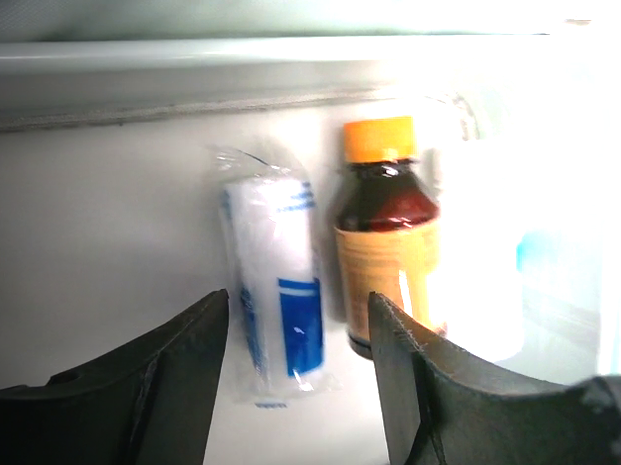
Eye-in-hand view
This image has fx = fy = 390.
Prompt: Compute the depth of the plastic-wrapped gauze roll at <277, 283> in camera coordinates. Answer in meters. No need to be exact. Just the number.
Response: 0.14

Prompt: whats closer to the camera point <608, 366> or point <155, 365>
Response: point <155, 365>

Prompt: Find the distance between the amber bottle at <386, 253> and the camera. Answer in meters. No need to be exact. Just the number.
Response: 0.14

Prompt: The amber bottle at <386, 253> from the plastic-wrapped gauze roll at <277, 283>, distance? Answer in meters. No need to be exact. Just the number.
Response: 0.04

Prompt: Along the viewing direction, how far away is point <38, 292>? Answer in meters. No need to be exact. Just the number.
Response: 0.14

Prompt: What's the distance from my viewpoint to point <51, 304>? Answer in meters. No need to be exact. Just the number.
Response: 0.14

